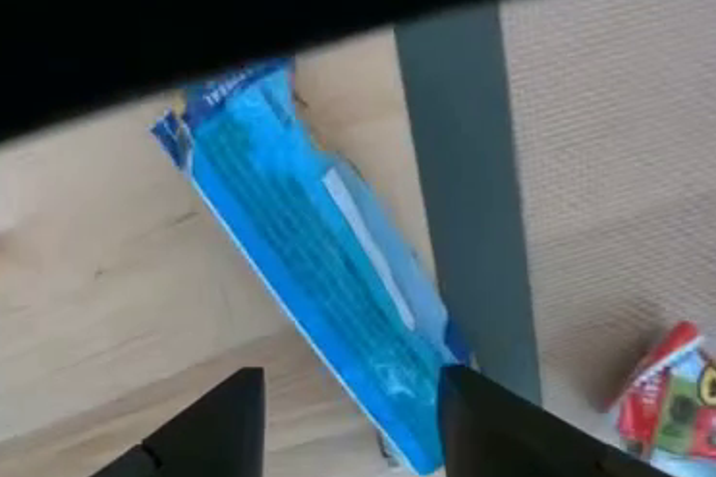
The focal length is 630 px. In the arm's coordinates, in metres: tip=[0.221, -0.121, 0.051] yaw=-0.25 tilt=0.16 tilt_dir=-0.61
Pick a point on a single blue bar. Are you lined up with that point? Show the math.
Single blue bar: at (315, 273)
Where the gripper would land: (318, 303)
Gap right in the picture ≈ -0.001 m
Gap up in the picture ≈ 0.007 m
Picture right, in the arm's axes = (cos(yaw), sin(yaw)) = (cos(-0.25), sin(-0.25)) = (0.969, -0.247)
Picture up, in the arm's axes = (-sin(yaw), cos(yaw)) = (0.247, 0.969)
Move = gap right * picture right + gap up * picture up = -0.001 * (0.969, -0.247) + 0.007 * (0.247, 0.969) = (0.001, 0.007) m
Target = tip + move = (0.221, -0.121) + (0.001, 0.007) = (0.222, -0.114) m
Distance to move = sqrt(0.001^2 + 0.007^2) = 0.007 m
Lined up (within 0.02 m)? 0.007 < 0.02, so yes
